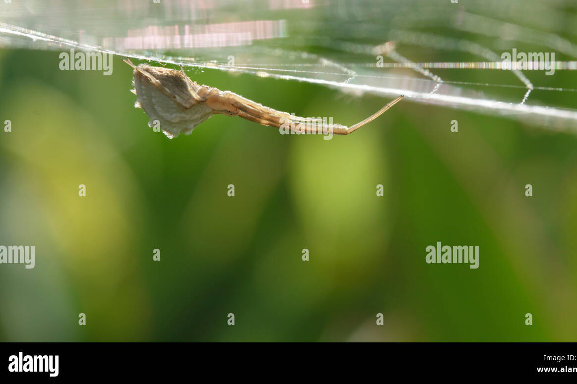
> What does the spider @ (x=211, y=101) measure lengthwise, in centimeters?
1.1 centimetres
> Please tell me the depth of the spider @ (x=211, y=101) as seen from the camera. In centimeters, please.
2.7 centimetres
